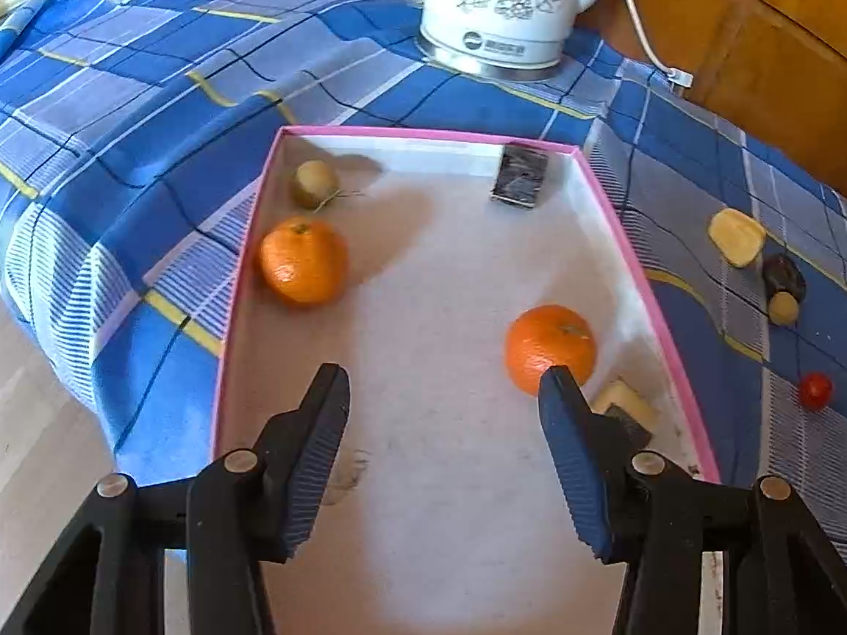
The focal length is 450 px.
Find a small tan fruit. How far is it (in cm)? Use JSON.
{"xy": [312, 185], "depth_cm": 22.9}
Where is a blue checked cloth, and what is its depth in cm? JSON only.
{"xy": [104, 135], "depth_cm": 24.3}
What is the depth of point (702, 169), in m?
0.363
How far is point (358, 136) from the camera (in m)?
0.256
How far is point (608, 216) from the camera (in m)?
0.240
